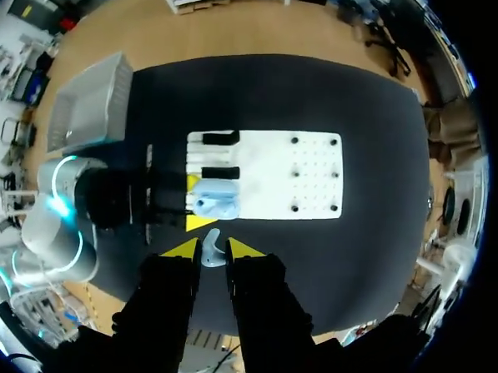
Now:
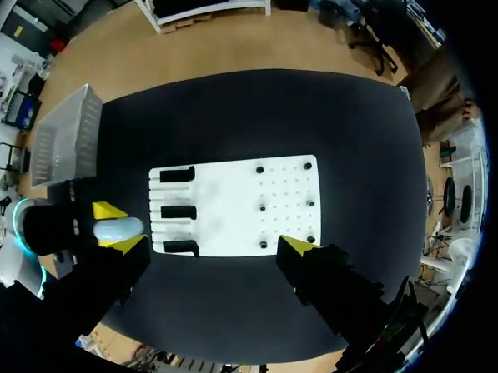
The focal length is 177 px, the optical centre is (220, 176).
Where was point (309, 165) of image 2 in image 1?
[335, 141]
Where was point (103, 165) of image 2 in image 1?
[133, 129]
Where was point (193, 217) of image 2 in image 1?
[236, 177]
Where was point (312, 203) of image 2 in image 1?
[336, 175]
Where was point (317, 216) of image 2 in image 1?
[340, 188]
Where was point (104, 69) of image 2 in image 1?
[119, 46]
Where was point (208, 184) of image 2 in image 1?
[248, 149]
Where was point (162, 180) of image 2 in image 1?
[204, 142]
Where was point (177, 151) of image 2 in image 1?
[217, 118]
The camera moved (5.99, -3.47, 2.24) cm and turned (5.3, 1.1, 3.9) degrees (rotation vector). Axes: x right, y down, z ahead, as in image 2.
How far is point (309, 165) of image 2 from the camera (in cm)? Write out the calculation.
Same point in image 1: (335, 141)
Lens distortion: too large to triangulate
Estimated depth ≈ 25.7 cm
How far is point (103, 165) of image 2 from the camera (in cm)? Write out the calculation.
Same point in image 1: (133, 129)
Lens distortion: too large to triangulate
Estimated depth ≈ 34.7 cm
